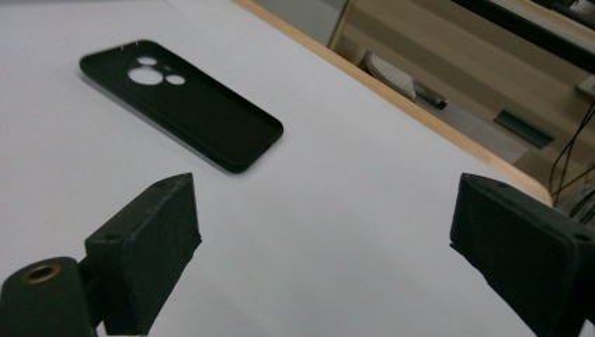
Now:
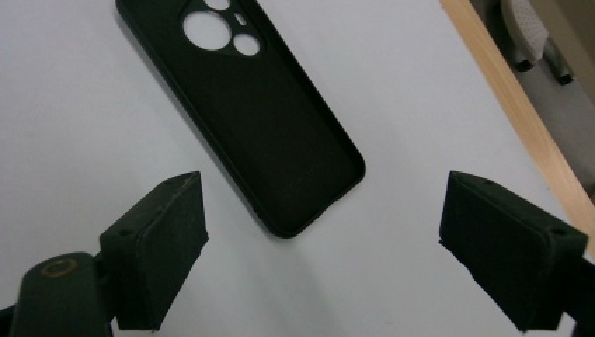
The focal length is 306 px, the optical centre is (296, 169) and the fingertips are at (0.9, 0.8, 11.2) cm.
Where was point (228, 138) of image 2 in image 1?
[179, 126]
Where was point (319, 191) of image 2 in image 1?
[254, 145]
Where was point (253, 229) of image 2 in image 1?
[215, 172]
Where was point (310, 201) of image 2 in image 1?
[250, 151]
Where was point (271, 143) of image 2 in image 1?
[211, 124]
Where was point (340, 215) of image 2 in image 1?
[274, 160]
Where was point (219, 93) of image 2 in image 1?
[165, 104]
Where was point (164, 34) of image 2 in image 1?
[117, 79]
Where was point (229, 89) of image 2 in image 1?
[171, 101]
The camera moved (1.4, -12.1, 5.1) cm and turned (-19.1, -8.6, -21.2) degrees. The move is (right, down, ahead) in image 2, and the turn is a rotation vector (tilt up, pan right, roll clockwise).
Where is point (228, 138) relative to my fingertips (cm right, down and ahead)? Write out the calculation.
Match in image 1: (179, 126)
Lens distortion: small
Without the rotation = (179, 126) rotated by (19.1, 8.6, 21.2) degrees = (262, -17)
Parallax in y = -17 - 138 = -155 px
Pixels from centre = -17 - 169 = -186 px
Depth = (focal length * move down - pixels from centre * move ahead) / parallax = (306 * (-12.1) - (-186) * 5.1) / (-155) = (-3702.6 - (-948.6)) / (-155) = -2754 / (-155) = 17.8 cm
Right of the camera = (x - centre x) * depth / focal length = (228 - 296) * 17.8 / 306 = -4.0 cm
Down from the camera = (y - centre y) * depth / focal length = (138 - 169) * 17.8 / 306 = -1.8 cm
From the fingertips = (right, down, depth) - fingertips = (-4.0, -1.8, 17.8) - (0.9, 0.8, 11.2) = (-4.9, -2.6, 6.6) cm
Would the fingertips close on that exact spot? no
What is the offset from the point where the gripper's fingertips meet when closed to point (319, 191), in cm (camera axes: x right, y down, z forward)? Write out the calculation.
Match in image 1: (254, 145)
Lens distortion: small
Without the rotation = (254, 145) rotated by (19.1, 8.6, 21.2) degrees = (330, 32)
Parallax in y = 32 - 191 = -159 px
Pixels from centre = 32 - 169 = -137 px
Depth = (focal length * move down - pixels from centre * move ahead) / parallax = (306 * (-12.1) - (-137) * 5.1) / (-159) = (-3702.6 - (-698.7)) / (-159) = -3003.9 / (-159) = 18.9 cm
Right of the camera = (x - centre x) * depth / focal length = (319 - 296) * 18.9 / 306 = 1.4 cm
Down from the camera = (y - centre y) * depth / focal length = (191 - 169) * 18.9 / 306 = 1.4 cm
From the fingertips = (right, down, depth) - fingertips = (1.4, 1.4, 18.9) - (0.9, 0.8, 11.2) = (0.5, 0.6, 7.7) cm
Would the fingertips close on that exact spot? no
